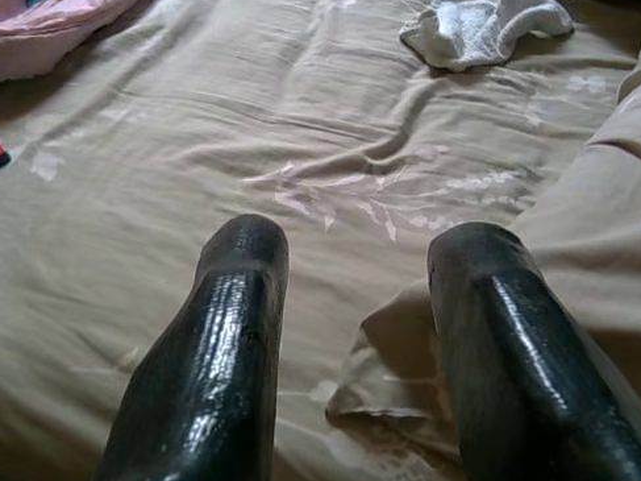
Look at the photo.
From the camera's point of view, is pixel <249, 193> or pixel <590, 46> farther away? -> pixel <590, 46>
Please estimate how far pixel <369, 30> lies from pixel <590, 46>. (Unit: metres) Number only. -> 0.245
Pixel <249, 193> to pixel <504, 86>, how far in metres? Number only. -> 0.292
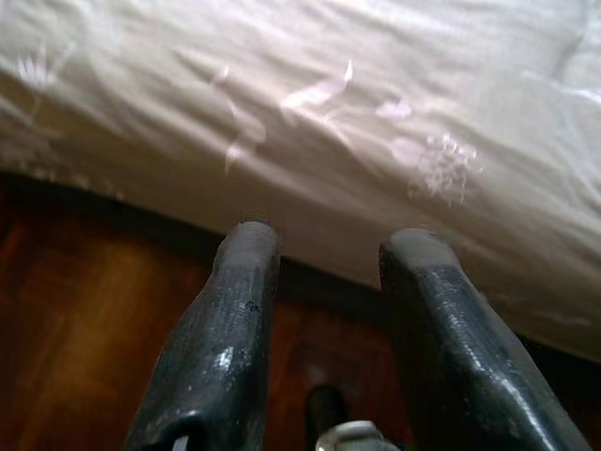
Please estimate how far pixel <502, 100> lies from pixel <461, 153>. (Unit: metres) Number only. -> 0.058
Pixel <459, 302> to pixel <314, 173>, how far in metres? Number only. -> 0.222
